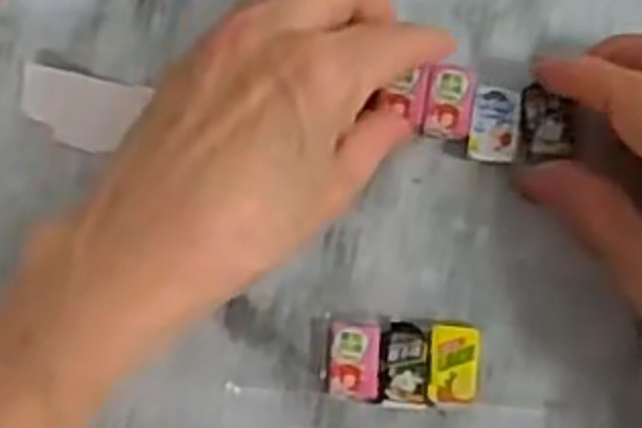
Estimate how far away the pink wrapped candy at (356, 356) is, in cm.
39.9
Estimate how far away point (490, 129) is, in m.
0.40
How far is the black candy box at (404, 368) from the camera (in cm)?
39.8
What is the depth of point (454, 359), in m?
0.39
